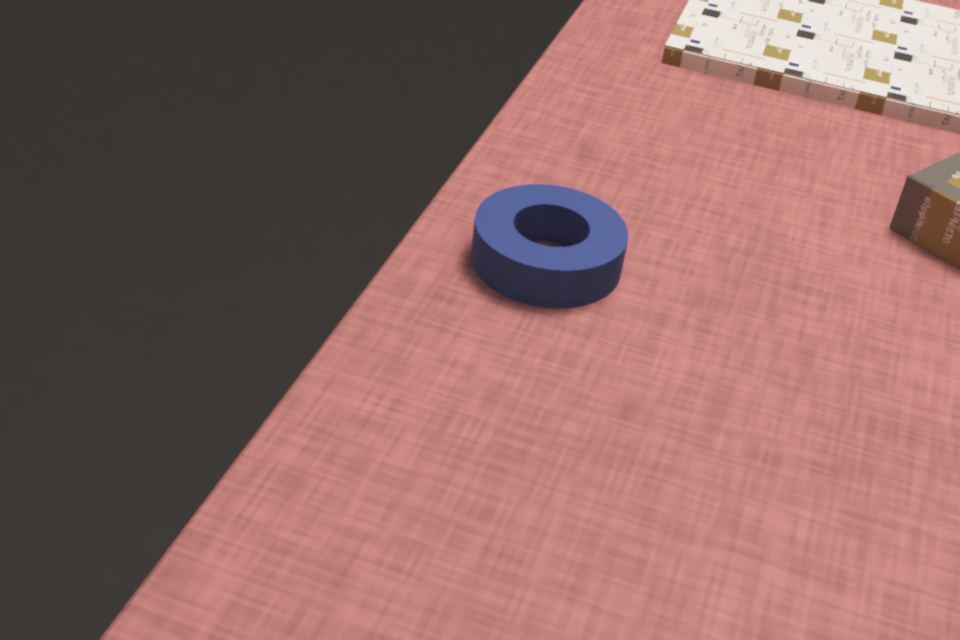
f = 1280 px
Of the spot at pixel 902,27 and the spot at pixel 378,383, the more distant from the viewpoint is the spot at pixel 902,27.
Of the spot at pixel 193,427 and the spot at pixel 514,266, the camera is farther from the spot at pixel 193,427.
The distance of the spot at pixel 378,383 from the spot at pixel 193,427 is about 103.7cm.
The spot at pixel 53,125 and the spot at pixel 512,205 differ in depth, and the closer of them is the spot at pixel 512,205.
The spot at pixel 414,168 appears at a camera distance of 195.6cm.
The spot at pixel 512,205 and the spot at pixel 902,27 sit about 34.0cm from each other.
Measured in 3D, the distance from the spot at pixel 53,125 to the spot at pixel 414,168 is 55.5cm.
